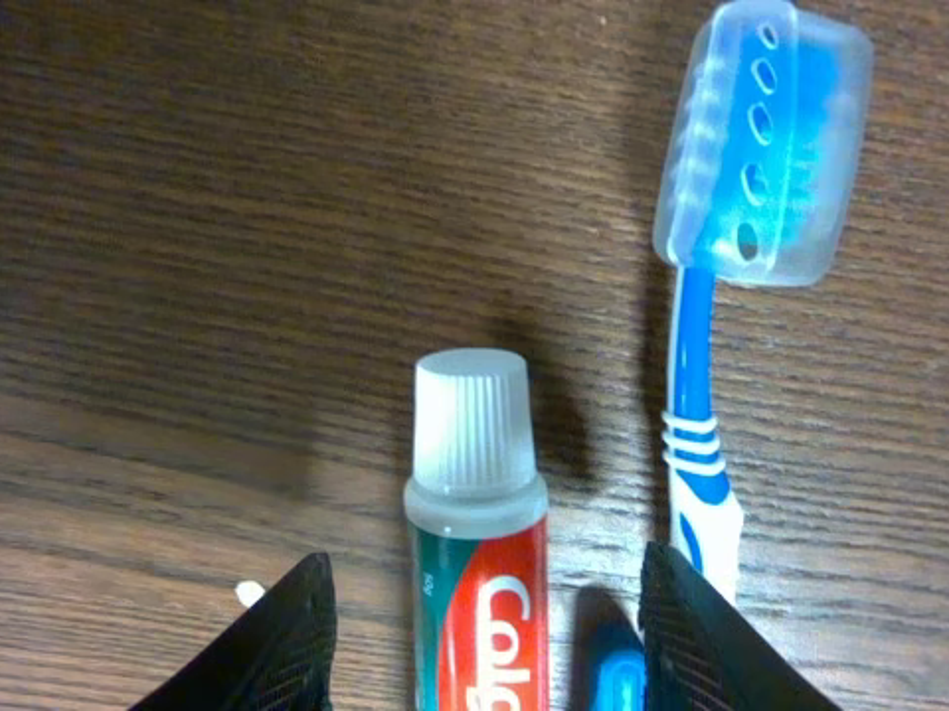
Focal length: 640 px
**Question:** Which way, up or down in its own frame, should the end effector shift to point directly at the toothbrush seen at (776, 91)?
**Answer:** It's up.

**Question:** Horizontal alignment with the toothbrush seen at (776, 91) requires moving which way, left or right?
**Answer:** Going by the photo, right.

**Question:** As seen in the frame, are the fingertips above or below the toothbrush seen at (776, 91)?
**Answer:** In the frame, the fingertips are below the toothbrush seen at (776, 91).

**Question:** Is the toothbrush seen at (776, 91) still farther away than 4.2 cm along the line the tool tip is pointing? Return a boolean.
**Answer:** False

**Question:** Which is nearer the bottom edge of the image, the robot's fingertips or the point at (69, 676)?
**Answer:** The point at (69, 676) is closer to the bottom edge than the robot's fingertips.

